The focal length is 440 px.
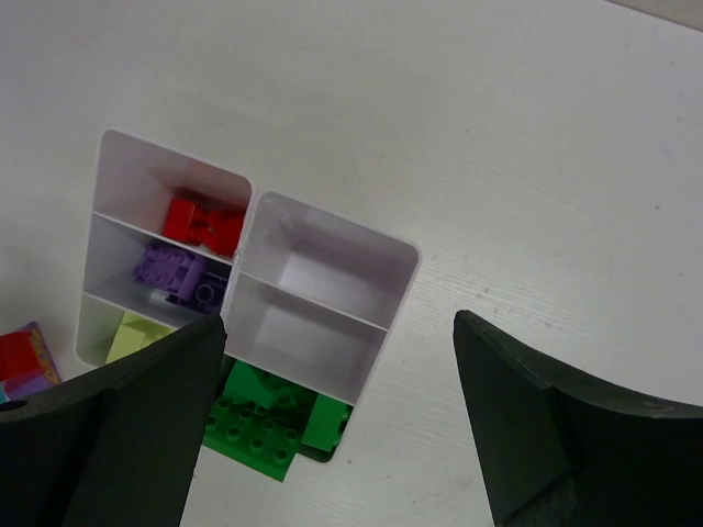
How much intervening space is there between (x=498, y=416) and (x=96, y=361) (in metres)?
0.286

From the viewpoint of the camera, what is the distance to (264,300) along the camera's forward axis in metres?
0.336

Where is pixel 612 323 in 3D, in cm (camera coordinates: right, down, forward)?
(21.5, 4.7, 35.7)

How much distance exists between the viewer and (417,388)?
35.3 cm

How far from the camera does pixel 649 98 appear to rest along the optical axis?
377mm

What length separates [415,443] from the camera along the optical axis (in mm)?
348

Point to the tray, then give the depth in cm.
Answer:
[319, 269], 36.2 cm

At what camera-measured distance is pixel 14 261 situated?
367 mm

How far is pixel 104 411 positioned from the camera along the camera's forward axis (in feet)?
0.254

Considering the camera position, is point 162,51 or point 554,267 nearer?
point 554,267

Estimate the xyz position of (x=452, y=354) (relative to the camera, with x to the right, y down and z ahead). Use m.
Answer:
(0.081, 0.072, 0.356)

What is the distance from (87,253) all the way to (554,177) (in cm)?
35.9

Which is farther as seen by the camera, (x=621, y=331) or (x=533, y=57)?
(x=533, y=57)

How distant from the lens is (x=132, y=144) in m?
0.253

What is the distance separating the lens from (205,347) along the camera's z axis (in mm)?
129

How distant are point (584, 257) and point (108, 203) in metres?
0.361

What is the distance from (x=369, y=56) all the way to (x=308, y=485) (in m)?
0.368

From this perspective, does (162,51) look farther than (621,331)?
Yes
